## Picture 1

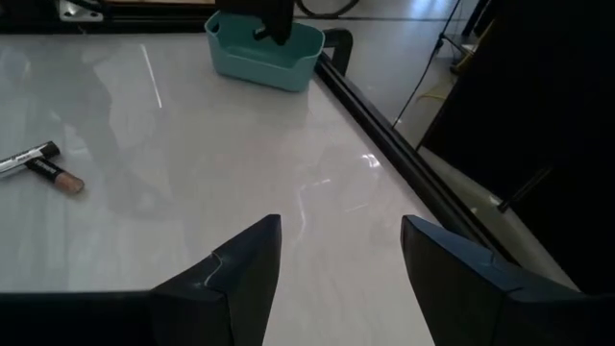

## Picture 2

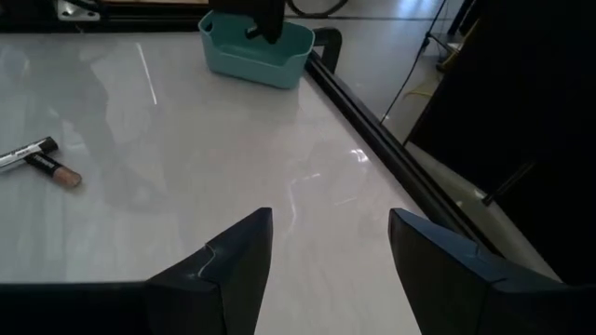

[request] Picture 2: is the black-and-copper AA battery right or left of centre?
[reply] Left.
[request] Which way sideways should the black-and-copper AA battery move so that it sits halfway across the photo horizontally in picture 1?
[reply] Right.
